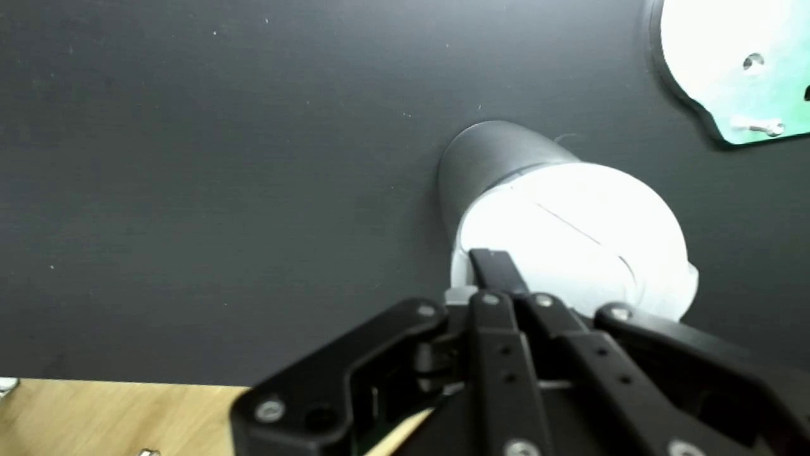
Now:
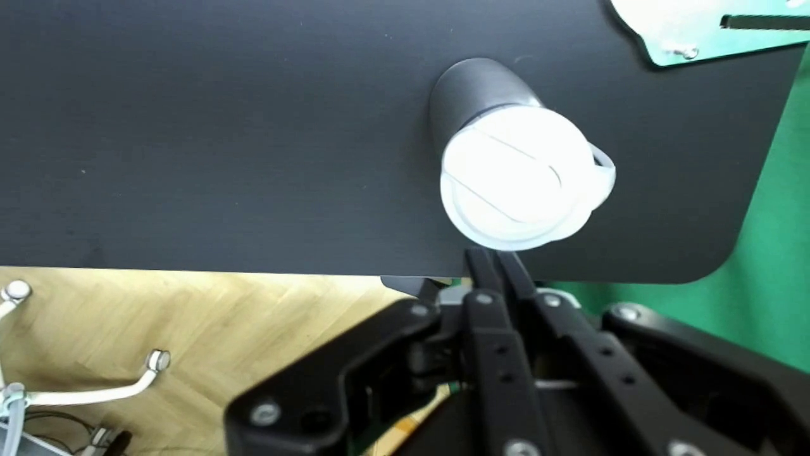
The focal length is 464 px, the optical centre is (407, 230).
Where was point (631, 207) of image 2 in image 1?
[703, 311]
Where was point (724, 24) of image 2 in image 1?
[807, 96]
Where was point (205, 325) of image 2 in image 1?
[201, 422]
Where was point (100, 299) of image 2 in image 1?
[91, 390]
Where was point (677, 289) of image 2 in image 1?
hidden
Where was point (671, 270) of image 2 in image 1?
hidden
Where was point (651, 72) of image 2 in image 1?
[721, 152]
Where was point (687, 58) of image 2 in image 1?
[771, 135]
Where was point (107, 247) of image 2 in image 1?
[73, 353]
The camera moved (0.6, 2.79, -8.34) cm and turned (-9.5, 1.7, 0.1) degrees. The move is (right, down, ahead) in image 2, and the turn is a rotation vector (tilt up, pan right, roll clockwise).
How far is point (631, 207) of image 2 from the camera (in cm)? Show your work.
Same point in image 1: (703, 311)
Lens distortion: small
With the camera's turn undone = (703, 311) rotated by (9.5, -1.7, -0.1) degrees = (680, 232)
Disparity in x = 680 - 631 = 49 px
Pixels from centre = 680 - 407 = 273 px
Depth = (focal length · move right - pixels from centre · move ahead) / disparity = (464 · 0.6 - 273 · (-8.34)) / 49 = (278.4 - (-2276.82)) / 49 = 2555.22 / 49 = 52.1 cm
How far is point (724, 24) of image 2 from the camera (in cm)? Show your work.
Same point in image 1: (807, 96)
Lens distortion: small
With the camera's turn undone = (807, 96) rotated by (9.5, -1.7, -0.1) degrees = (808, 12)
Disparity in x = 808 - 724 = 84 px
Pixels from centre = 808 - 407 = 401 px
Depth = (focal length · move right - pixels from centre · move ahead) / disparity = (464 · 0.6 - 401 · (-8.34)) / 84 = (278.4 - (-3344.34)) / 84 = 3622.74 / 84 = 43.1 cm
